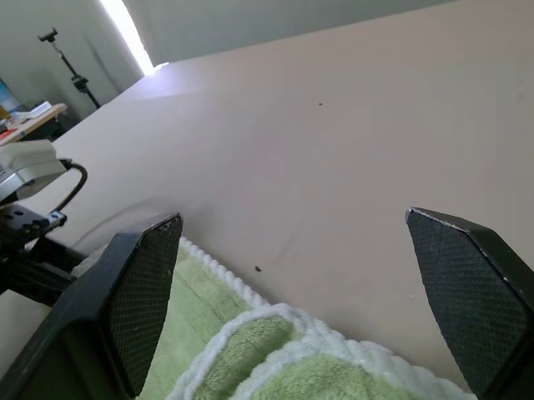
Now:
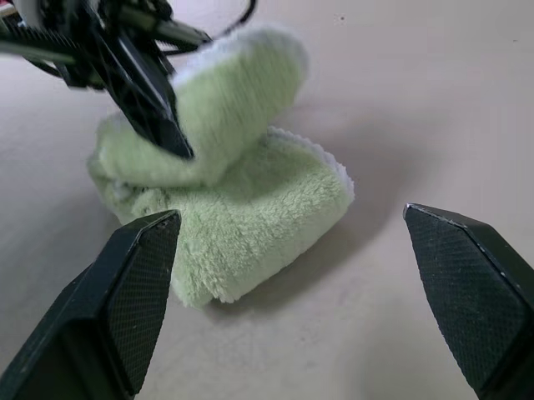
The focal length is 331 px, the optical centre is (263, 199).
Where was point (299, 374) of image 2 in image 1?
out of view
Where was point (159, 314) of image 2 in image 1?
on the gripper
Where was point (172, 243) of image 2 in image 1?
on the gripper
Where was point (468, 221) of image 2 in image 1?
on the gripper
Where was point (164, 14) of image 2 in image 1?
moved
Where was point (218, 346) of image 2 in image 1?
out of view
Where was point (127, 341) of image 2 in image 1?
on the gripper
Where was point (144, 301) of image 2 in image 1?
on the gripper
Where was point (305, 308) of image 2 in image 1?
out of view
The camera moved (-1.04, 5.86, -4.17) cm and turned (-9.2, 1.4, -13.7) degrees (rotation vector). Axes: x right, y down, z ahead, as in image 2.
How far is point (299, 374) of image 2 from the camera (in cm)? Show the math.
Same point in image 1: out of view, so can't triangulate
Depth ≈ 14.0 cm
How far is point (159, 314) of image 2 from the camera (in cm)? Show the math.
Same point in image 1: it moves with the camera, so can't triangulate
Depth ≈ 8.2 cm
